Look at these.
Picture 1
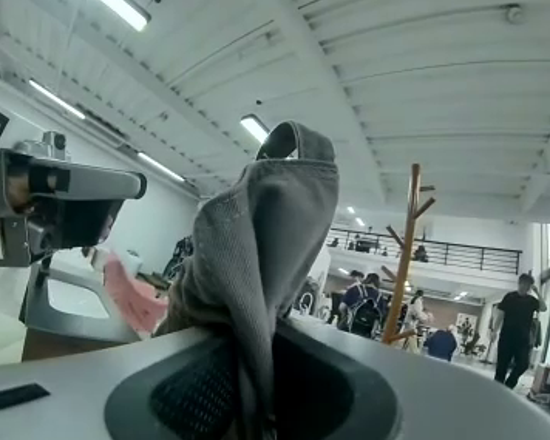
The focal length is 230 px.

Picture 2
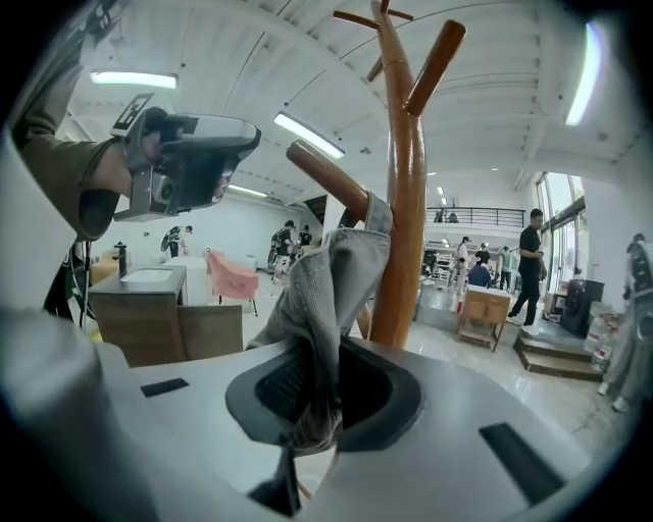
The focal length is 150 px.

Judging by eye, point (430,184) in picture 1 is 2.79 metres from the camera.
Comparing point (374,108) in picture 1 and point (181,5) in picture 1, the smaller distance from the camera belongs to point (181,5) in picture 1.
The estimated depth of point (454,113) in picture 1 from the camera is 1.64 metres.
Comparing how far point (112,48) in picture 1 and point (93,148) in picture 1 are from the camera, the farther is point (93,148) in picture 1.
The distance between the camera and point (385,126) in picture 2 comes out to 1.55 metres.
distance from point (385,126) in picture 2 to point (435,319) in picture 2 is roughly 3.03 metres
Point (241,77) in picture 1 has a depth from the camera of 2.06 metres.
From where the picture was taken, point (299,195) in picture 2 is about 4.77 metres away.
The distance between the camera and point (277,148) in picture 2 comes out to 2.49 metres.
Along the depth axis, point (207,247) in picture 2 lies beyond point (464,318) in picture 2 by 2.39 metres.
